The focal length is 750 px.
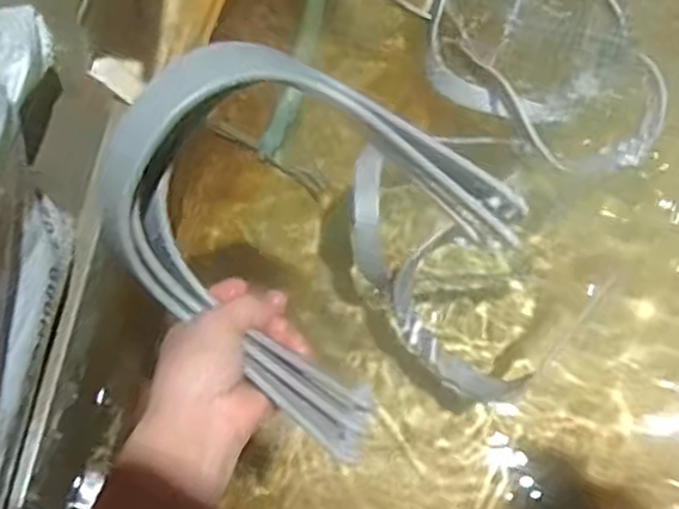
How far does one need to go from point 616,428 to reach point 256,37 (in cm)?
60.2

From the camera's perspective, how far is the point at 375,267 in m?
0.73

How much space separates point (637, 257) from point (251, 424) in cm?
52.7

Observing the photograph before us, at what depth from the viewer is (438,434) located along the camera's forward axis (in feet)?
2.53

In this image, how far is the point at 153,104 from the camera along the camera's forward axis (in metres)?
0.38

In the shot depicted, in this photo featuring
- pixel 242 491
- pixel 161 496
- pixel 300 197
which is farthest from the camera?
pixel 300 197

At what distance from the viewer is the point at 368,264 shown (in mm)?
732

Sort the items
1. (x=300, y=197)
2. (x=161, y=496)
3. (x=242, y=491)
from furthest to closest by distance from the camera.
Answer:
(x=300, y=197), (x=242, y=491), (x=161, y=496)

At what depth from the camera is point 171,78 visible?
15.15 inches

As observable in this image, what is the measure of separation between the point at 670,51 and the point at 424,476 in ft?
1.65

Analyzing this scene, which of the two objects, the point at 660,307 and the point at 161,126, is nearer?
the point at 161,126

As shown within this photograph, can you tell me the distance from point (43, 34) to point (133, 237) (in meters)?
0.55

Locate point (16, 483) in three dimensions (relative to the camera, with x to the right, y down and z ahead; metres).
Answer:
(-0.235, 0.166, 0.545)

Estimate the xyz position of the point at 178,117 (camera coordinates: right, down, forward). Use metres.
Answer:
(-0.083, -0.070, 0.385)

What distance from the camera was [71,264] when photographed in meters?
0.60

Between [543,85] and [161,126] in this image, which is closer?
[161,126]

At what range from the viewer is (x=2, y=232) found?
0.45 meters

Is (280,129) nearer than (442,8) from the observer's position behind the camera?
No

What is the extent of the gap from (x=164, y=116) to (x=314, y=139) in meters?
0.51

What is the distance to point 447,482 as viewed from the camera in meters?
0.76

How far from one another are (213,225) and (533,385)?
0.38m

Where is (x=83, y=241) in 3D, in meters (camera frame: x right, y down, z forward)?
(-0.209, -0.010, 0.609)

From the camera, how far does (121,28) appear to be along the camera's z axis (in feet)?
2.20
